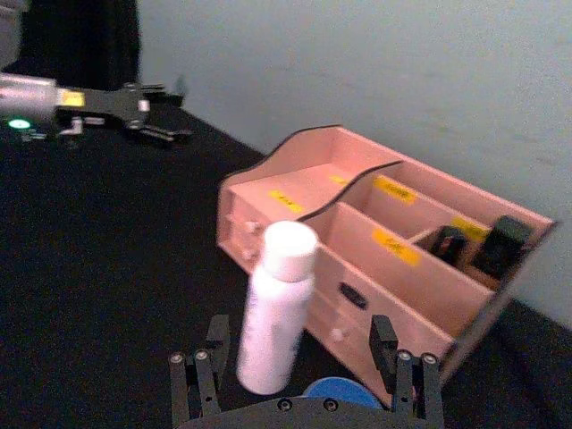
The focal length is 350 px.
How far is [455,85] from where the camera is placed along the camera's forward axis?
433mm

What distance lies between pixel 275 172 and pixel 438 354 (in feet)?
0.90

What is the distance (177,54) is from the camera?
844mm

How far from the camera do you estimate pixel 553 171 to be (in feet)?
1.27

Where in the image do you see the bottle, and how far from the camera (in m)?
(278, 308), 0.227 m

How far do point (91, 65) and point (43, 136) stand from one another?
623 mm

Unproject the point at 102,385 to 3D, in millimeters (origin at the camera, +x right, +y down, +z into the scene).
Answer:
(-141, 132, 270)

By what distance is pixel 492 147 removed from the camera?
1.392 feet

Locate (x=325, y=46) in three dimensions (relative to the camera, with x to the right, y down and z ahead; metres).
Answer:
(0.065, -0.263, 0.549)

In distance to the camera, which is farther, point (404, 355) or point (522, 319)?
point (522, 319)

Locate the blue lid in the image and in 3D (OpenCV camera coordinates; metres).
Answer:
[335, 390], at (0.035, 0.119, 0.237)

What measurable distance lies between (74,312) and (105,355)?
6.0 cm

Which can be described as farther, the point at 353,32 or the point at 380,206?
the point at 353,32

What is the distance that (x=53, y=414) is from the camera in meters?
0.25

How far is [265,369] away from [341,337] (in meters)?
0.08

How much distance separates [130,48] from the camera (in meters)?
0.95

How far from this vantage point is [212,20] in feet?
2.36

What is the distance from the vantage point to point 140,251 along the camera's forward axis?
1.337 feet

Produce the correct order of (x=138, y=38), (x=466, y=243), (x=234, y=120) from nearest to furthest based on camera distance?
(x=466, y=243)
(x=234, y=120)
(x=138, y=38)
